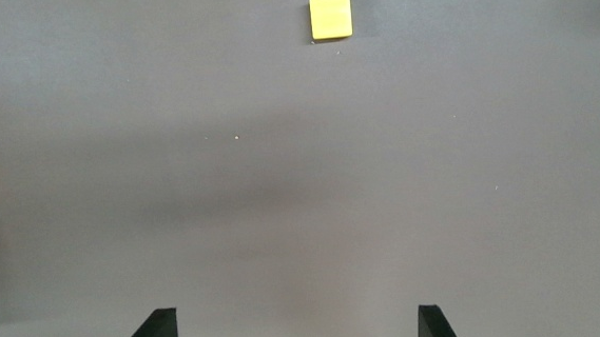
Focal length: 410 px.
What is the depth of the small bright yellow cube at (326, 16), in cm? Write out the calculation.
Actual size ≈ 4.8 cm
Opposite edges: (311, 18), (350, 15)
Size in the image = √((350 - 311)² + (18 - 15)²) = 39 px
Depth = focal length · actual size / size in the image = 410 · 4.8 / 39 = 50.5 cm
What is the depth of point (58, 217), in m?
0.628
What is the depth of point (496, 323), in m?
0.669
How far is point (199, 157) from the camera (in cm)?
59.9
